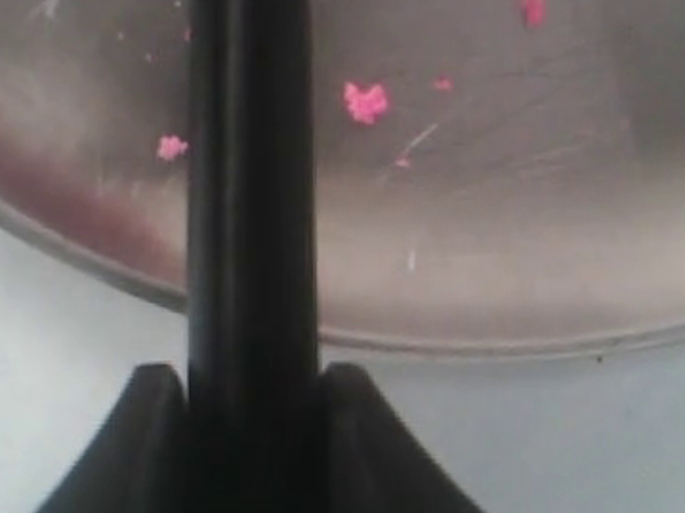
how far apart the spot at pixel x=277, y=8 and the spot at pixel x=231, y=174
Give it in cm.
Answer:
They're about 2.2cm apart.
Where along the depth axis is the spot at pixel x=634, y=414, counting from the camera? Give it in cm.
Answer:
Close to 17.6cm.
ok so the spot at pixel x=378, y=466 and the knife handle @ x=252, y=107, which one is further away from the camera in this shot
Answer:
Probably the knife handle @ x=252, y=107.
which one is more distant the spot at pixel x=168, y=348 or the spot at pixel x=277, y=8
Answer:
The spot at pixel x=168, y=348 is deeper.
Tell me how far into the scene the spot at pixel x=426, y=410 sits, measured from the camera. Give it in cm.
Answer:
It's 17.2cm away.
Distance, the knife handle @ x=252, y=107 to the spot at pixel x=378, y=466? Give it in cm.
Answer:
It comes to 4.7cm.
